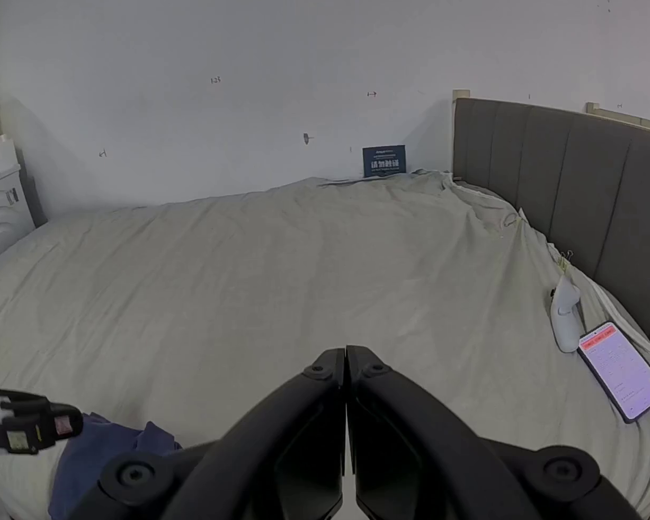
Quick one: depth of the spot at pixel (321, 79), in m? 1.009 m
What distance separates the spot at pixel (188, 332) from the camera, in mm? 492 mm
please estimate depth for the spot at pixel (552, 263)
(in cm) 46.8 cm
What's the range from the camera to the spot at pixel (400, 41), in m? 0.921 m
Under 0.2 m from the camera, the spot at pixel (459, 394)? no
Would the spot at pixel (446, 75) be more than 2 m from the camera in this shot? no
